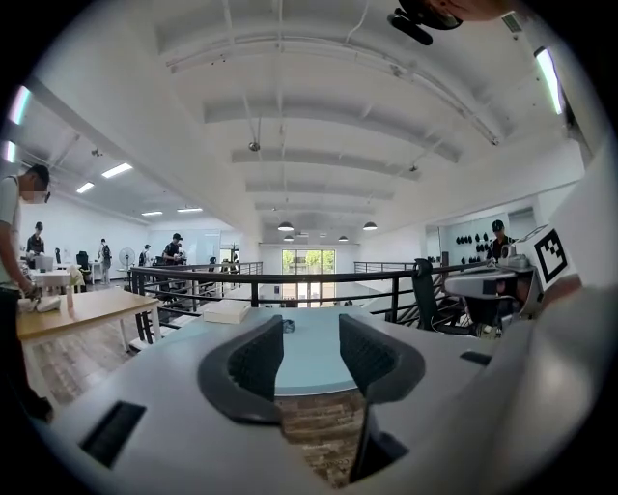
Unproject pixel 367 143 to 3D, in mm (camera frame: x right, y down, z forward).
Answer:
(1378, -2462, 2897)

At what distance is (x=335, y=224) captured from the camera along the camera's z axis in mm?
6964

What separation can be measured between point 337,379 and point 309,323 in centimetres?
48.9

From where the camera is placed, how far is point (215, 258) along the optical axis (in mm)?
3945

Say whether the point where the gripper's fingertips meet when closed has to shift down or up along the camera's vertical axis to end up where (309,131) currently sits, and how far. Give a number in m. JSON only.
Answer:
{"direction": "up", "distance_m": 2.541}

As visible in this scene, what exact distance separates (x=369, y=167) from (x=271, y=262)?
17.889 feet

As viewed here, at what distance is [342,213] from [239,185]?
444.3cm

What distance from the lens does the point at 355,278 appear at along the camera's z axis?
1.312m

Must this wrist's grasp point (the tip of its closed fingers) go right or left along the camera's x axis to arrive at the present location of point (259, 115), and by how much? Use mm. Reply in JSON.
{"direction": "left", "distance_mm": 856}

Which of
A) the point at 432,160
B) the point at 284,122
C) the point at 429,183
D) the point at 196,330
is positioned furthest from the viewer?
the point at 429,183

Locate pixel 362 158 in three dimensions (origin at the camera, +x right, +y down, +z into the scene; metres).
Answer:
(1.439, -2.412, 3.452)

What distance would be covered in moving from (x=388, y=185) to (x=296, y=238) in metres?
4.387

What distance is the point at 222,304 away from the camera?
932mm

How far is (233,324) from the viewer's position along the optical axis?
75.4 cm

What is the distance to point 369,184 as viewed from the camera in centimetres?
469.9

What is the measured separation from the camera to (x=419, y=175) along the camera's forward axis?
3.826 metres

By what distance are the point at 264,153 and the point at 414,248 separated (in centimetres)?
566.6

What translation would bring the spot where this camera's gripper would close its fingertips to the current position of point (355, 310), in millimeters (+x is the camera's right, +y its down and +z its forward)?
(354, 441, 942)

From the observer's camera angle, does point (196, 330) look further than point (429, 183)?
No

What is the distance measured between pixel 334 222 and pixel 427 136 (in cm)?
507.8

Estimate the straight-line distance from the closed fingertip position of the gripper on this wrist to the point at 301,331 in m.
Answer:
0.760

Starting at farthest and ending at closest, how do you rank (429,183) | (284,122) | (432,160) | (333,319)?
(429,183) > (432,160) > (284,122) > (333,319)

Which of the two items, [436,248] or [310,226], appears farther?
[310,226]

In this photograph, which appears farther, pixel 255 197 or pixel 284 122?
pixel 255 197

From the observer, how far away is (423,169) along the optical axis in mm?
3472

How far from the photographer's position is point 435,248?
15.507 ft

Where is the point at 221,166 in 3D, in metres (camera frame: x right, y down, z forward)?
(-2.168, -1.997, 3.027)
